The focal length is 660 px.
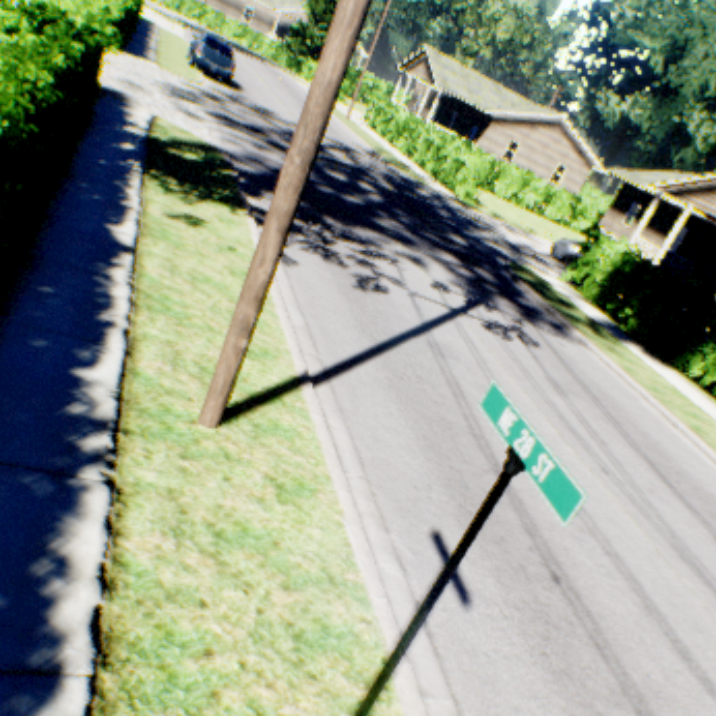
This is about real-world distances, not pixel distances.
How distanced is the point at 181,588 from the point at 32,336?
3.36 metres

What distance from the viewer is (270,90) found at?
42.5m

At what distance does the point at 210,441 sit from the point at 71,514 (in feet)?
5.33

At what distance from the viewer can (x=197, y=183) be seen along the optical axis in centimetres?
1447

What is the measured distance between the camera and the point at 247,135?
23.3 meters

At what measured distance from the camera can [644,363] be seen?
17417 millimetres

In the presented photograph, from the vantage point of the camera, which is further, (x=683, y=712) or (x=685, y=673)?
(x=685, y=673)

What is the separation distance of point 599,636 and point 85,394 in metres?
5.21

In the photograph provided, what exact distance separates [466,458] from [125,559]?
475cm

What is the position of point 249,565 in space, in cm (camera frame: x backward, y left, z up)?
(-482, 80, -156)

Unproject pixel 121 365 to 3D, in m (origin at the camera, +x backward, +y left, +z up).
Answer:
(-6.72, 2.32, -0.11)

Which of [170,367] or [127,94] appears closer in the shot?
[170,367]

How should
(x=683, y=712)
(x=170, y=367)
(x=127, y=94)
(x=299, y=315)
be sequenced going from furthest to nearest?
(x=127, y=94) → (x=299, y=315) → (x=170, y=367) → (x=683, y=712)

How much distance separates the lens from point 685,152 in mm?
78086

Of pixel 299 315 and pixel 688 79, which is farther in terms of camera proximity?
pixel 688 79

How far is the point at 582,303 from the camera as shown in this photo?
71.4 ft

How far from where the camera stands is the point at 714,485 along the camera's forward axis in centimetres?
1119

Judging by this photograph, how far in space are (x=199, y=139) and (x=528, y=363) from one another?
11038 millimetres

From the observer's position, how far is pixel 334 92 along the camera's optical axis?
5.25 meters

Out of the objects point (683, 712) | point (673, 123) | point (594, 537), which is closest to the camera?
point (683, 712)

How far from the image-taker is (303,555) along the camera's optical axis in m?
5.15

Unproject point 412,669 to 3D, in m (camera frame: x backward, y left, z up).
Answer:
(-4.64, -0.40, -2.31)

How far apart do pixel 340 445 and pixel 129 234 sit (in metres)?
5.01
